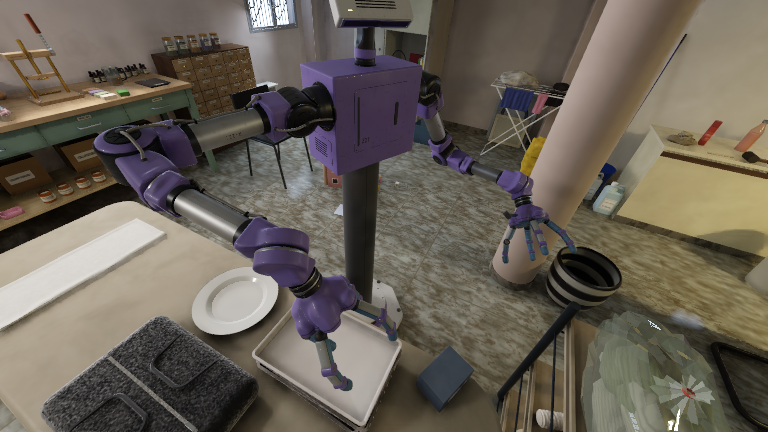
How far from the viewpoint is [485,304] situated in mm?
1895

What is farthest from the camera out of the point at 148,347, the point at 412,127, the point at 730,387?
the point at 730,387

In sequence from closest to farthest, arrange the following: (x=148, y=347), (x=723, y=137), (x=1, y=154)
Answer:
(x=148, y=347) → (x=1, y=154) → (x=723, y=137)

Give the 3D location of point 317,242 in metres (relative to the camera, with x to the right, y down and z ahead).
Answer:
(-0.523, 0.209, 2.246)

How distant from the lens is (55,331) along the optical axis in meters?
0.871

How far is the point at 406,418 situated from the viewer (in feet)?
2.463

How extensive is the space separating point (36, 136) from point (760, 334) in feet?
15.539

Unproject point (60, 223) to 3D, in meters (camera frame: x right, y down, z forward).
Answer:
(-2.539, 0.059, 2.240)

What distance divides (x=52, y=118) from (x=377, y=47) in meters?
2.998

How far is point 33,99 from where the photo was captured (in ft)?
6.130

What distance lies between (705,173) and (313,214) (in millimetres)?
3140

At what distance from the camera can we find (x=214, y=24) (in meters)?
2.998

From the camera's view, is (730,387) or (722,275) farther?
(722,275)

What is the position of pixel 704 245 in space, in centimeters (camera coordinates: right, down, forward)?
(277.0, 25.5, 246.7)

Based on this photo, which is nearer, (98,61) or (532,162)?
(98,61)

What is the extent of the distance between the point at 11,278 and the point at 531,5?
174.12 inches

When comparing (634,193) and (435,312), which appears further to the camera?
(634,193)

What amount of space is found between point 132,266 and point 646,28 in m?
2.093

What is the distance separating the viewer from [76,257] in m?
1.080

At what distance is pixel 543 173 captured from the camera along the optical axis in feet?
4.975

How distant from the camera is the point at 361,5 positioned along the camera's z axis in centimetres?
72.6

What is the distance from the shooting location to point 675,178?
2.313 m

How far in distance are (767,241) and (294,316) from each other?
364.5cm
